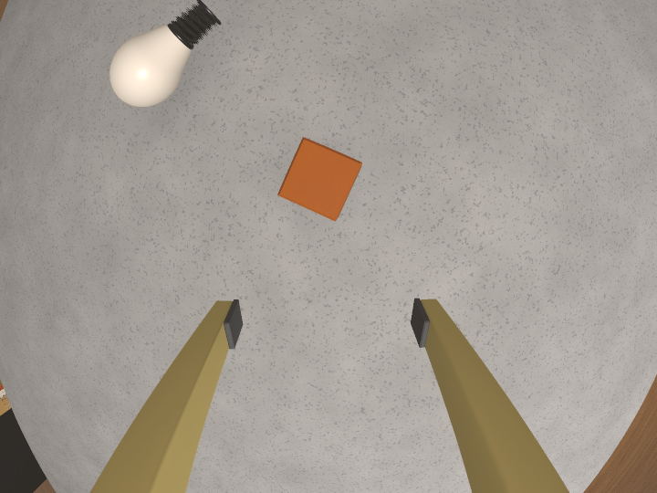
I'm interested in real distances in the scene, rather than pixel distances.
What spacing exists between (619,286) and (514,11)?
22.9cm

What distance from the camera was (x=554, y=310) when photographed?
0.189 metres

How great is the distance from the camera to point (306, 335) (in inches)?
8.18

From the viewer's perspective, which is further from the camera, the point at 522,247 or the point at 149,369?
the point at 149,369

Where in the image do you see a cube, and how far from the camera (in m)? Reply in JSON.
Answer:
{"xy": [319, 179], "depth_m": 0.156}

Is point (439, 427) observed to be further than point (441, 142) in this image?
Yes

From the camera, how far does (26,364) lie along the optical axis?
261mm

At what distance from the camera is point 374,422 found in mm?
216

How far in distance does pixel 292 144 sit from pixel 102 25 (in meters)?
0.224

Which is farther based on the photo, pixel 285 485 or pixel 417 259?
pixel 285 485

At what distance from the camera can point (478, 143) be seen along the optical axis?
0.176 metres

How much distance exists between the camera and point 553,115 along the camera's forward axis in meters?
0.166

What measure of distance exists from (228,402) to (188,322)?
0.074m

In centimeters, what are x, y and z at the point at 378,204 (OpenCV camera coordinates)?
(3.0, -2.5, 18.9)

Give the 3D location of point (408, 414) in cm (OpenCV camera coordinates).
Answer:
(6.1, 12.8, 21.3)

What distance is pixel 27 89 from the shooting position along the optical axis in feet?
0.643

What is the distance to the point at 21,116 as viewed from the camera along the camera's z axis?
0.662 ft

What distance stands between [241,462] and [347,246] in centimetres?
22.6

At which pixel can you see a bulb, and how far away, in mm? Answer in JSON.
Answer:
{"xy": [158, 57], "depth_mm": 144}
